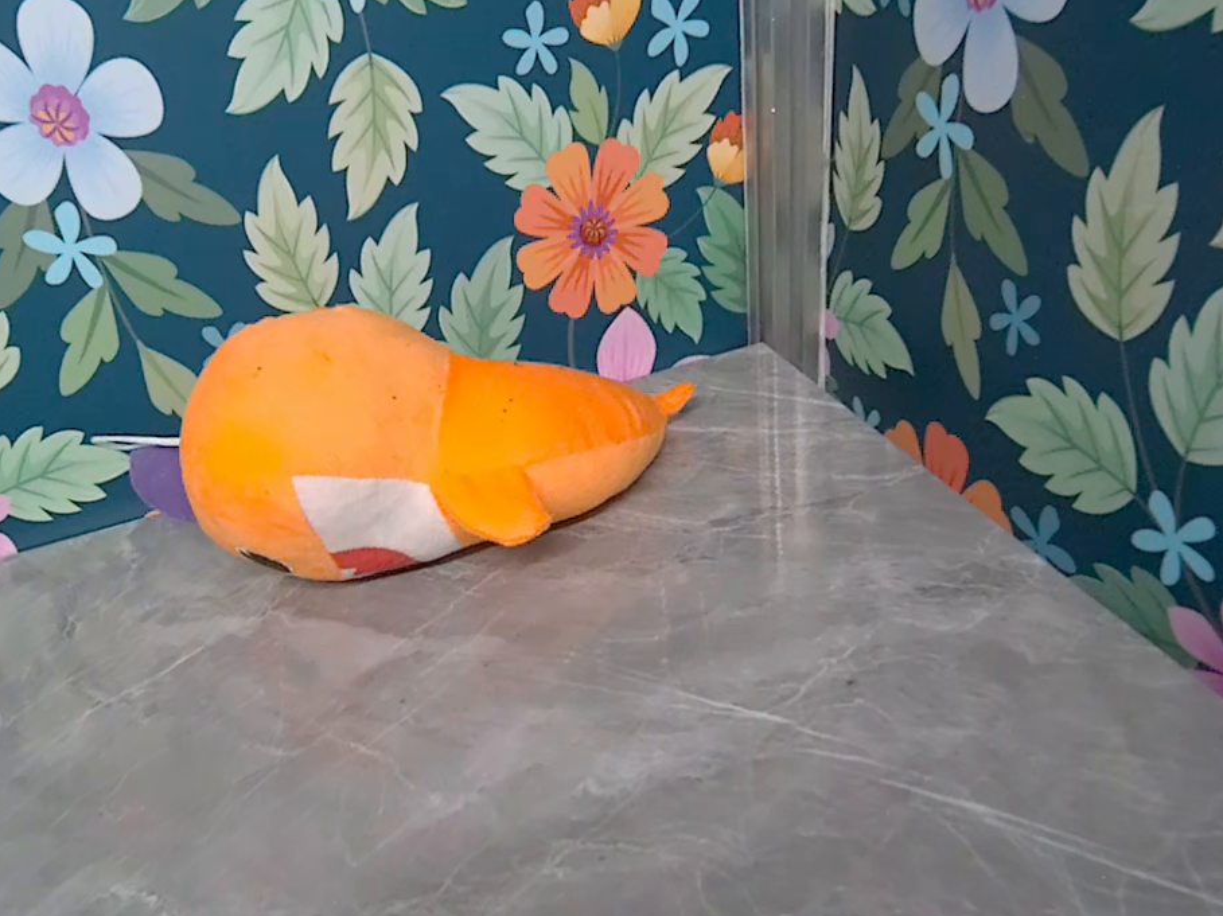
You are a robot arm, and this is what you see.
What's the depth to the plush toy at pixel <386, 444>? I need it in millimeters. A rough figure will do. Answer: Estimated at 325 mm.
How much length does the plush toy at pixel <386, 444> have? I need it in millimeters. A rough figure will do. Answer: Around 164 mm long.
